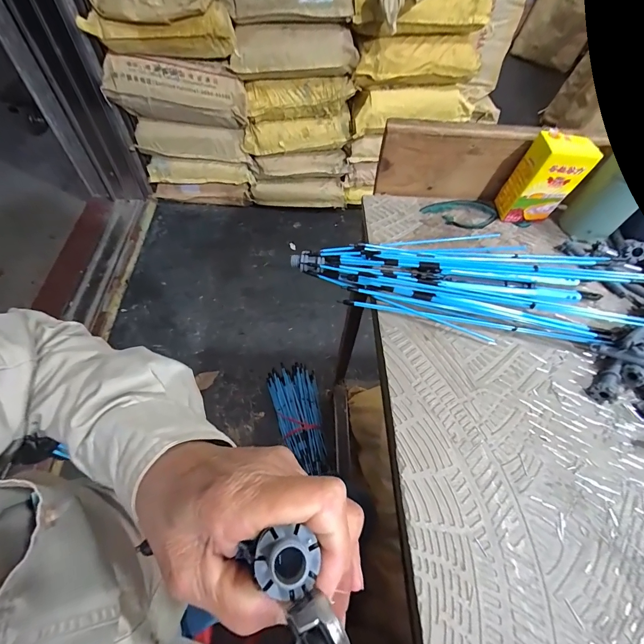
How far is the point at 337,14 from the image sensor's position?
1.074 meters

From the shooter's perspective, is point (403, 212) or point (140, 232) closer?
point (403, 212)

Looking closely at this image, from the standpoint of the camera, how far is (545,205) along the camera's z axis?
1.466 feet

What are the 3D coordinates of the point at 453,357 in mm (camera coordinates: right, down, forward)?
(138, 38, 358)

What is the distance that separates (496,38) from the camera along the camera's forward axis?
129.6 centimetres

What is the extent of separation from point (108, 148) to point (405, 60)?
1119mm

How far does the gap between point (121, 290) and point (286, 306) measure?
611 millimetres

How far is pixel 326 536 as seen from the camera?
0.427 ft

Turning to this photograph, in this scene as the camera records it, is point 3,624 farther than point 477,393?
No

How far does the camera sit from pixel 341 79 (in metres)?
1.167

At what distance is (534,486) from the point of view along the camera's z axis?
0.295m

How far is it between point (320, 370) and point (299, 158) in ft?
2.816

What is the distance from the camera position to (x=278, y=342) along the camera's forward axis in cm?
118.0

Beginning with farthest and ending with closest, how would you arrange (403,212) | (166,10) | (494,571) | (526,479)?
1. (166,10)
2. (403,212)
3. (526,479)
4. (494,571)

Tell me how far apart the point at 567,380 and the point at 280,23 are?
1307mm

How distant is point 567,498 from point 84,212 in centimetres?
183.7

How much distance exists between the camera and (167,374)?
0.255 meters

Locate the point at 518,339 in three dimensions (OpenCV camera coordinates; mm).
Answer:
(215, 20, 375)

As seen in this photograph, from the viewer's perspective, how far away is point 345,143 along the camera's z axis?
1.318 m

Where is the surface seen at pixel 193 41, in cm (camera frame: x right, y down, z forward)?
(-39.1, -85.4, 103.9)

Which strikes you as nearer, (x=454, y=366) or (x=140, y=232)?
(x=454, y=366)

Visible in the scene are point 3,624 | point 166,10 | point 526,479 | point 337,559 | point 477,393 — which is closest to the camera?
point 337,559

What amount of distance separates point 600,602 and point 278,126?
1442mm
